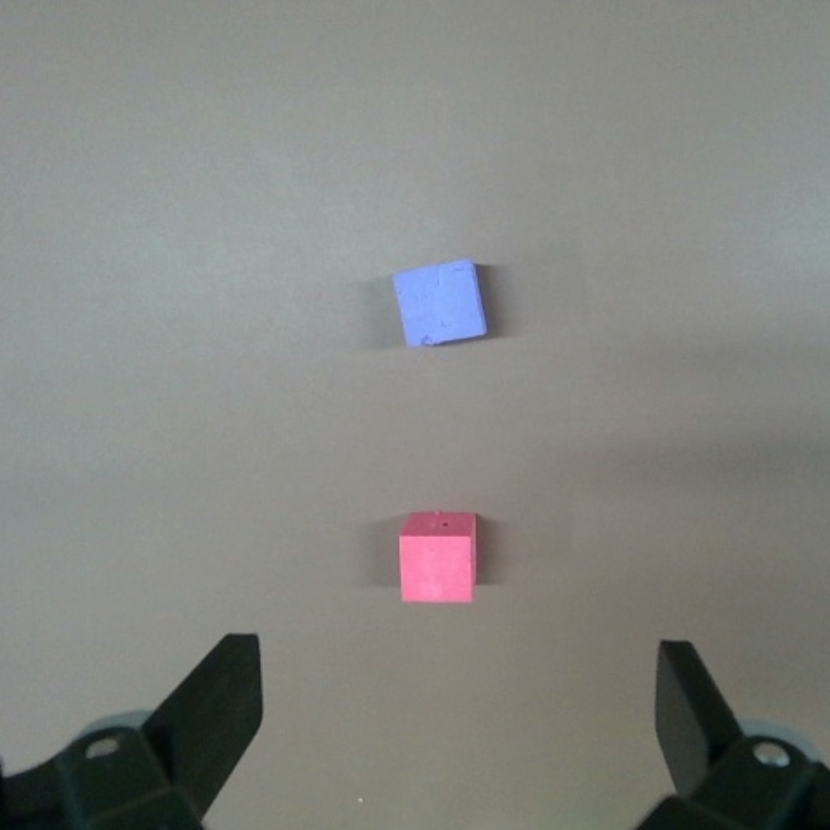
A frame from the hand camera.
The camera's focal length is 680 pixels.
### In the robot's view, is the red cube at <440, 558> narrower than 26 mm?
No.

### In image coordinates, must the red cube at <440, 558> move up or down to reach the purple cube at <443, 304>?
Up.

